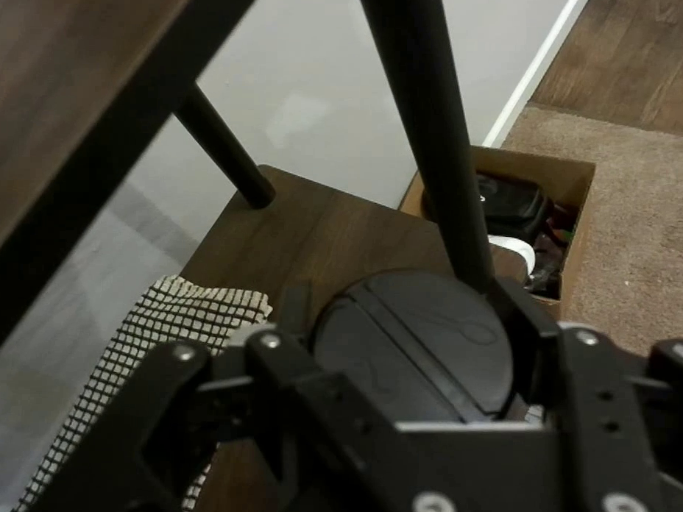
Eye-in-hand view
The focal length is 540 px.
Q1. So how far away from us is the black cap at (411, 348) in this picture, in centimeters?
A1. Somewhere near 14.8 cm.

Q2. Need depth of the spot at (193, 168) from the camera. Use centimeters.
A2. The camera is 64.5 cm from the spot at (193, 168).

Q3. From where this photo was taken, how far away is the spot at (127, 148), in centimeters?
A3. Its depth is about 9.6 cm.

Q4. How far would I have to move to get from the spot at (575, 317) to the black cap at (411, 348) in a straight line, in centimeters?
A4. Looks like 116.7 cm.

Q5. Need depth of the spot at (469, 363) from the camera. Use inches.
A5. The depth is 5.7 in.

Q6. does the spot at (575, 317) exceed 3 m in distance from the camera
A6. Nope.

